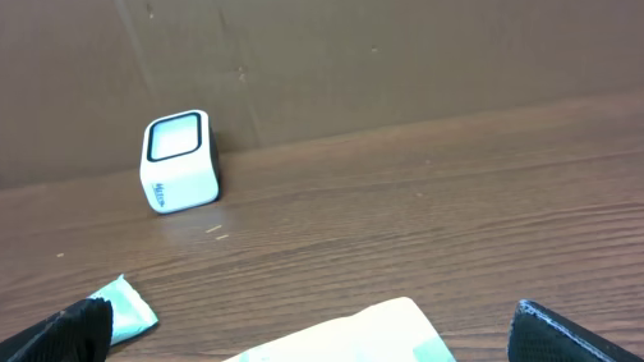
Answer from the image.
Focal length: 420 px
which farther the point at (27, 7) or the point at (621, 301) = the point at (27, 7)
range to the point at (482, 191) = 17.1 inches
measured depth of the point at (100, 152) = 26.8 inches
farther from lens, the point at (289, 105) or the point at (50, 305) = the point at (289, 105)
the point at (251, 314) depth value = 13.6 inches
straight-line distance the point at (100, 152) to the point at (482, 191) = 23.4 inches
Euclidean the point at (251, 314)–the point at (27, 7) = 22.0 inches
